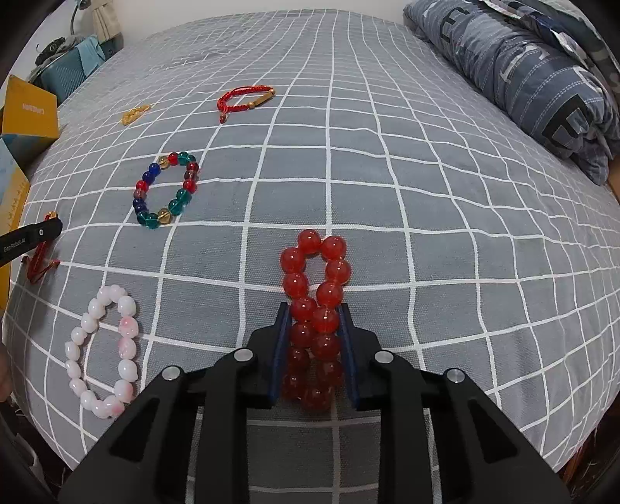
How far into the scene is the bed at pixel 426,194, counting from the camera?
6.3 inches
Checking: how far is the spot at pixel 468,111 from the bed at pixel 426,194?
10.5 inches
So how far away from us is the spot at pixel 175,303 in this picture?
4.3 inches
